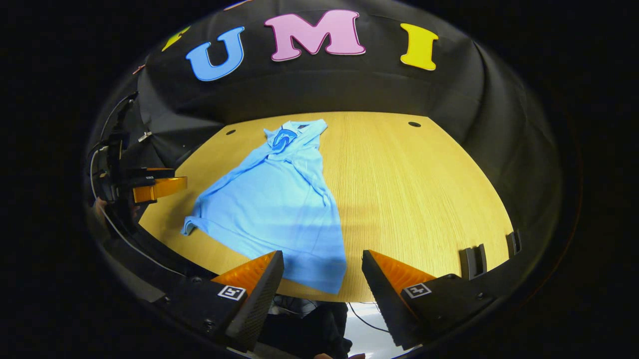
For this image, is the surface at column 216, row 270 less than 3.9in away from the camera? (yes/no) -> No
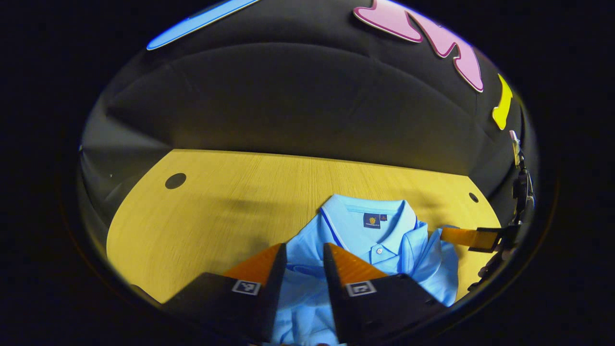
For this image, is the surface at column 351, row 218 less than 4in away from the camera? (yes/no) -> No
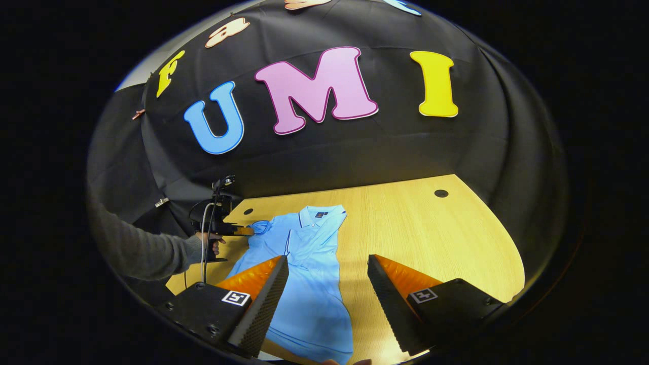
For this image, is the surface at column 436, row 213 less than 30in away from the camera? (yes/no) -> Yes
